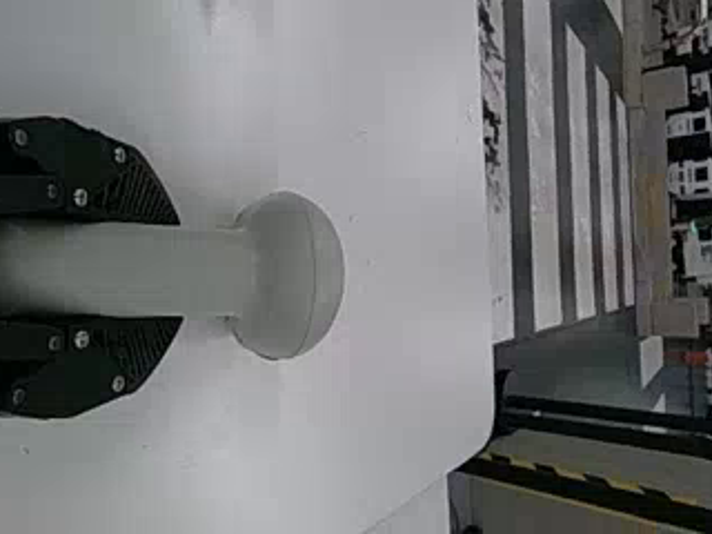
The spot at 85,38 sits 19 centimeters from the camera.
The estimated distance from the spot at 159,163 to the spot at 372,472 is 25 centimeters.
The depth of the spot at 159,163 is 21 centimeters.
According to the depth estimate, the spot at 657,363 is 691 centimeters from the camera.
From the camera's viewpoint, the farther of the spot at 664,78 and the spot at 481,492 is the spot at 664,78.
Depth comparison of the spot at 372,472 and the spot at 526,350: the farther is the spot at 526,350.
